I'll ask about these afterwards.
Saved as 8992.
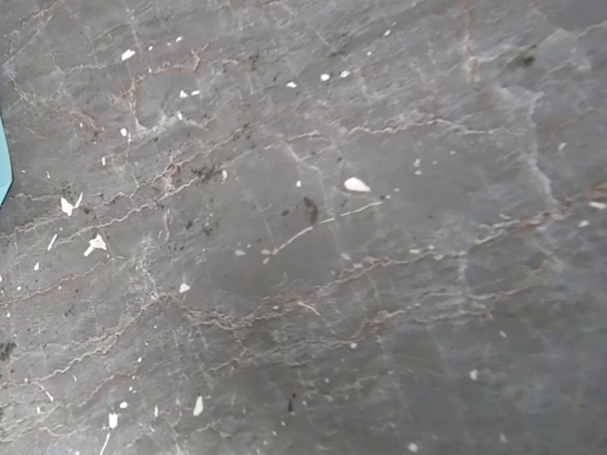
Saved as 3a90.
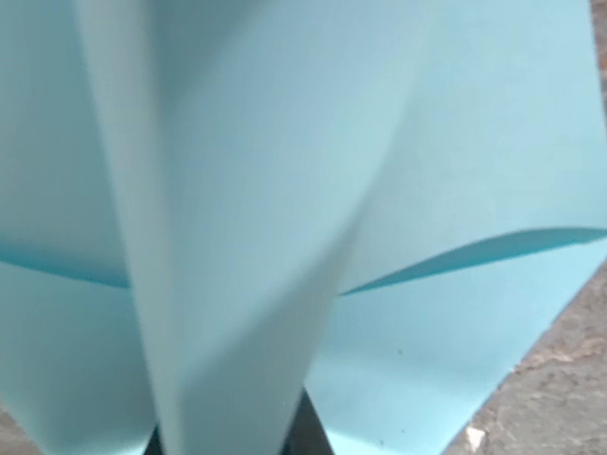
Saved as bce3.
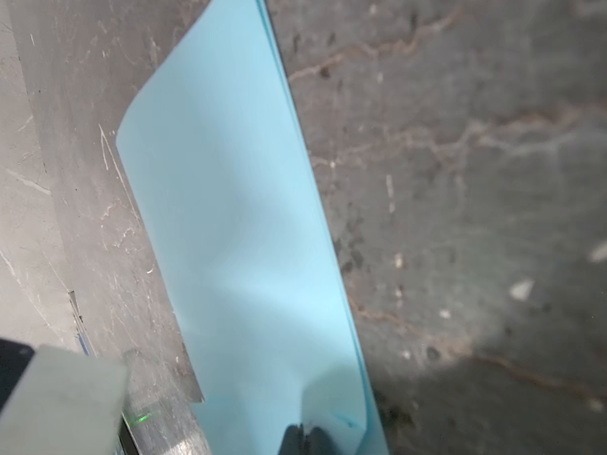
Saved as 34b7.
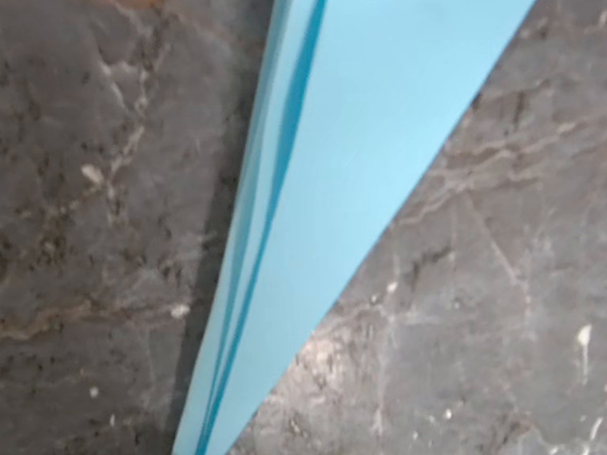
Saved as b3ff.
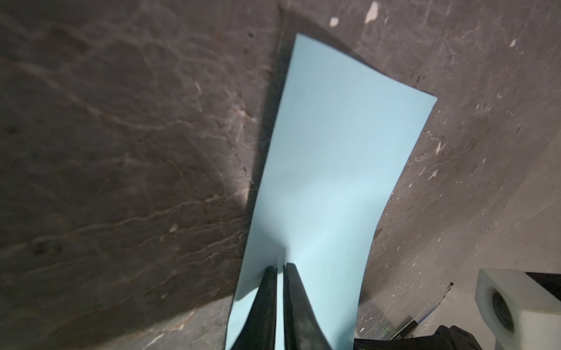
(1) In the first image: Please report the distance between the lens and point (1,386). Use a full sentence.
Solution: The distance between the camera and point (1,386) comes out to 16.1 cm.
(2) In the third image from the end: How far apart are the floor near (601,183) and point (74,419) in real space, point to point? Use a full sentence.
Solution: Measured point to point, the floor near (601,183) and point (74,419) are 9.2 cm apart.
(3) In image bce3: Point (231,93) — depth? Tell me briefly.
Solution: Measured from the camera, point (231,93) is 9.0 cm away.
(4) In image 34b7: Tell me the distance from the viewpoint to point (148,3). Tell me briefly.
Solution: Point (148,3) sits 7.1 cm from the camera.
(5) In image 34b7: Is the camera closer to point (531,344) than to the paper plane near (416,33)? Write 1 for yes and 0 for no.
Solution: 0
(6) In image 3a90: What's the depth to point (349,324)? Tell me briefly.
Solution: Looking through the camera, point (349,324) is about 9.5 cm away.
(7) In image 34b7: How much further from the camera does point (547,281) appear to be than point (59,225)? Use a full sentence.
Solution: Along the optical axis, point (547,281) lies beyond point (59,225) by 3.8 cm.
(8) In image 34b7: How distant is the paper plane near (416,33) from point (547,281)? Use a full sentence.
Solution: The distance from point (547,281) to the paper plane near (416,33) is 5.1 cm.
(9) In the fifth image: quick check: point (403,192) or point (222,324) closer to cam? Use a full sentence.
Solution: Of point (403,192) and point (222,324), the shallower in depth is point (222,324).
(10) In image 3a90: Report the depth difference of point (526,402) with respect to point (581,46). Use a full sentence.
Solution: The depth of point (526,402) exceeds that of point (581,46) by 3.3 cm.
